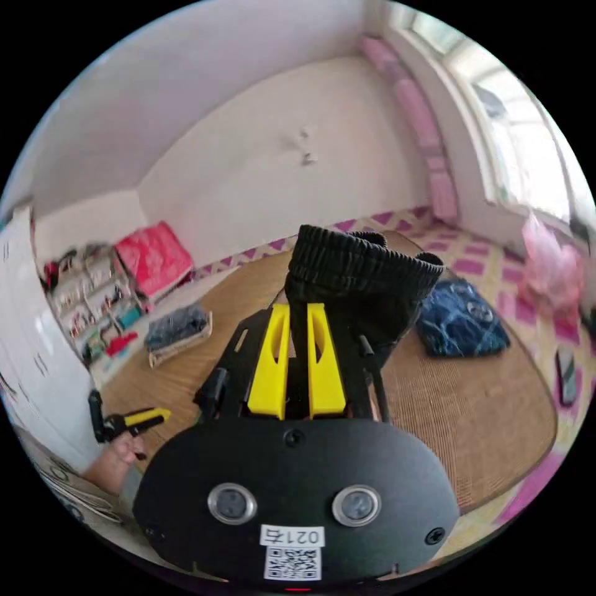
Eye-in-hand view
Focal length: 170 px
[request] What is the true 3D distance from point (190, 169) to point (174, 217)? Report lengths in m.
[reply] Roughly 1.07 m.
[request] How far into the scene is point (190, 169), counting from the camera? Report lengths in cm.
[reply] Roughly 225 cm.
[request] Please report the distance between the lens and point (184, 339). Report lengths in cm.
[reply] Roughly 108 cm.
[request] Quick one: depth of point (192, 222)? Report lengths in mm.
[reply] Roughly 2868 mm.
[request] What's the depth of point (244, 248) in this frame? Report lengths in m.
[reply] Roughly 3.01 m.
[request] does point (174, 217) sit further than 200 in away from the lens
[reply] No.
